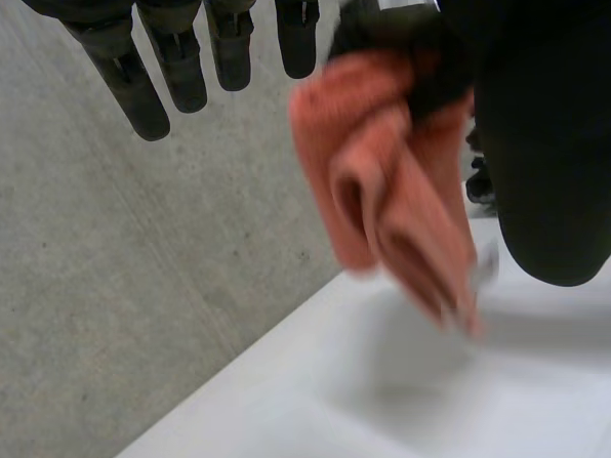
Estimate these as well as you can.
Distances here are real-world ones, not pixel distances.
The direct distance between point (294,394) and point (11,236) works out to 0.444 m.
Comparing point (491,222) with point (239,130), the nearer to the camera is point (491,222).
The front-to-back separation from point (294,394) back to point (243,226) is 0.238 m.
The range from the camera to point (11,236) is 0.558 m.
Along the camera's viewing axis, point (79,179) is 0.604 m out.
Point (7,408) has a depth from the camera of 0.541 m.
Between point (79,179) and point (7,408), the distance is 0.327 m.
